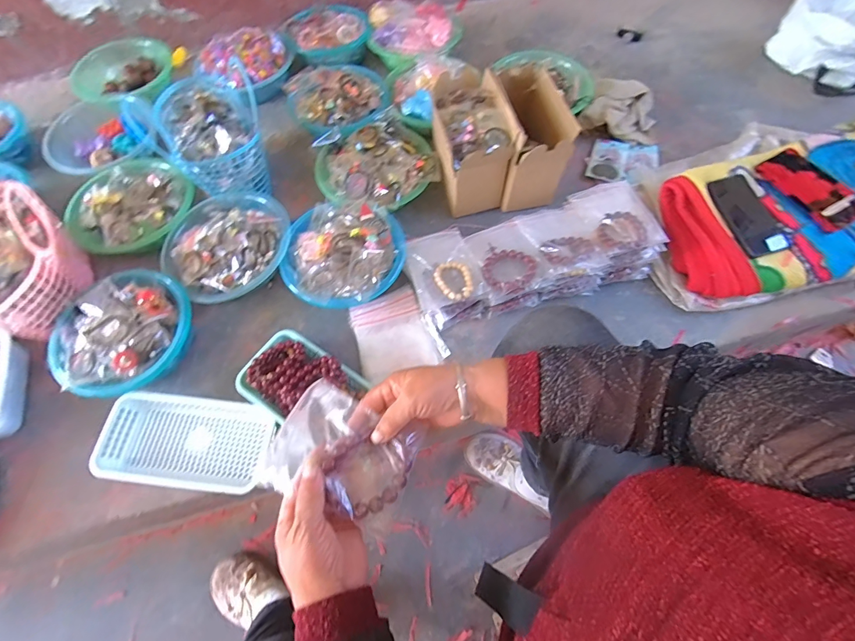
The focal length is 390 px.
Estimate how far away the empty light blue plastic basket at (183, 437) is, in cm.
63.4
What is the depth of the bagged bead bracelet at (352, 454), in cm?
38.2
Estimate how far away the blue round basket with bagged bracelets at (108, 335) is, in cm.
67.0
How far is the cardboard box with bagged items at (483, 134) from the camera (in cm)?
79.8
